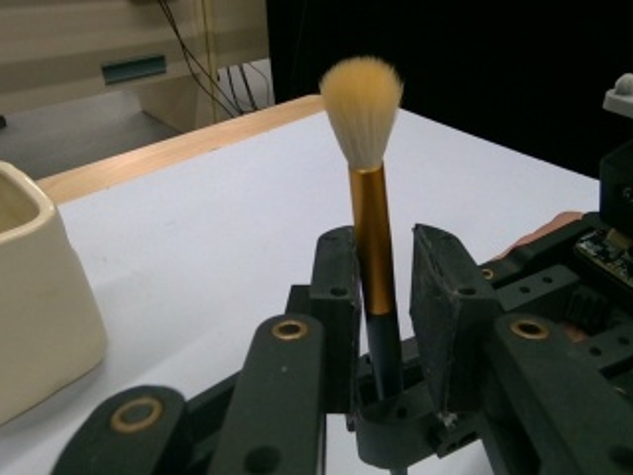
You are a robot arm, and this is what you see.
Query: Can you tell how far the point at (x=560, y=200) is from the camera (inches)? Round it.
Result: About 17 in
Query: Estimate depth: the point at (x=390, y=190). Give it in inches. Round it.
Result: About 17 in
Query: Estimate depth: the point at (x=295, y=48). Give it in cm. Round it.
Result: About 147 cm
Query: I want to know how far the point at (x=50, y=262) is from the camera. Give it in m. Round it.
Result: About 0.21 m
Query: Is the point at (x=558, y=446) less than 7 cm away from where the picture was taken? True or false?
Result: True
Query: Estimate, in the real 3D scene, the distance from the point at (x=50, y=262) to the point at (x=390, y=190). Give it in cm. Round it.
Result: About 31 cm
